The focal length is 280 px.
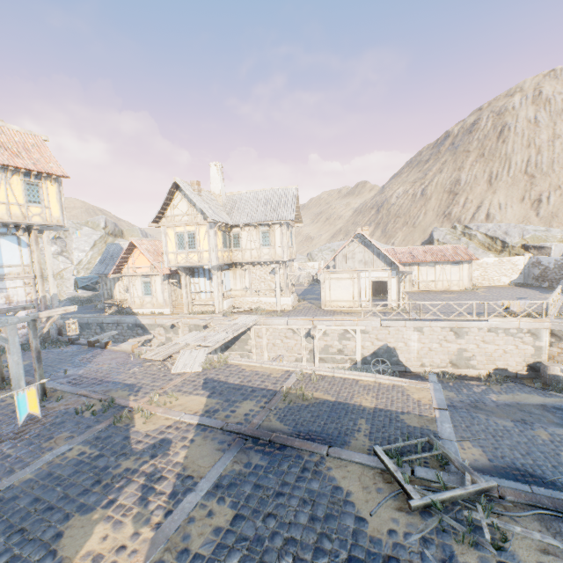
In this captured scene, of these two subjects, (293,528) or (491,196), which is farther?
(491,196)

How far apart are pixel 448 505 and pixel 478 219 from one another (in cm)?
6037

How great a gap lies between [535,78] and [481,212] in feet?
181

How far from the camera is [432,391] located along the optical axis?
29.6ft

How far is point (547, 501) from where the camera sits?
194 inches

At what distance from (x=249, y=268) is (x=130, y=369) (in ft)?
42.6

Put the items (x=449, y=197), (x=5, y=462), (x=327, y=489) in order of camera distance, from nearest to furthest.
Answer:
(x=327, y=489) < (x=5, y=462) < (x=449, y=197)

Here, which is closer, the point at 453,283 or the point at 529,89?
the point at 453,283

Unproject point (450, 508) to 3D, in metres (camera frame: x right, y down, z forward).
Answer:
(2.98, 3.99, 4.95)

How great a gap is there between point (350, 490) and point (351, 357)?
13.6 metres

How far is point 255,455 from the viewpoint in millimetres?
6516

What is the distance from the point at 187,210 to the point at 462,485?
19955 millimetres

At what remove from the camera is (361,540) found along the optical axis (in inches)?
177

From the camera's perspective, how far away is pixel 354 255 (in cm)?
2120

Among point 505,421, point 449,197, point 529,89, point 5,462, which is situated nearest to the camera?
point 5,462

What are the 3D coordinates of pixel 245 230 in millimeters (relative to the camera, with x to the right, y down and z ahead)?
(-2848, -4113, 22500)

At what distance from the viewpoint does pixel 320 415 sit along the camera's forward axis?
8000 mm

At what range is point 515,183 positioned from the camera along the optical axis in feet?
180

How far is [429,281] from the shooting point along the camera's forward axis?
94.3 ft

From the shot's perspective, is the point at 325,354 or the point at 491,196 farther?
the point at 491,196

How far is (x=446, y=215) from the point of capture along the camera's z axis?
194 feet

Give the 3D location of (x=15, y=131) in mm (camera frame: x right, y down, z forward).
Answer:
(-16026, -9033, 16953)

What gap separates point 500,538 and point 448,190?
75100 millimetres
